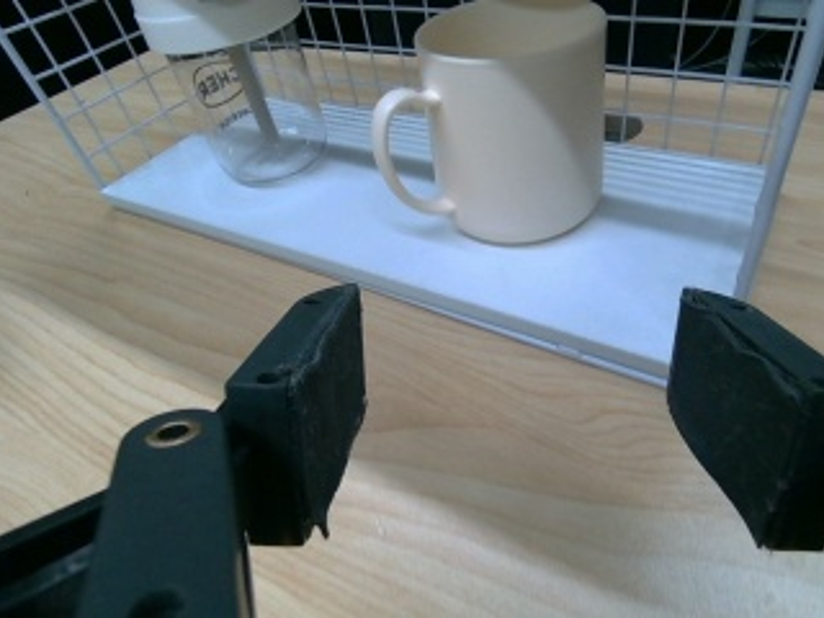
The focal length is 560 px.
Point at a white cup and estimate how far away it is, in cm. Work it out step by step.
Position in the image: (516, 160)
Edges: (374, 122), (601, 122)
Apparent span = 601 − 374 = 227 px
True span ≈ 9.8 cm
Distance = focal length × true span ÷ apparent span = 560 × 9.8 ÷ 227 = 24.2 cm
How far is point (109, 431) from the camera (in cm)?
24.5
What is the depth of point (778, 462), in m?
0.072
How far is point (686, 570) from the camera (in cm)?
17.7
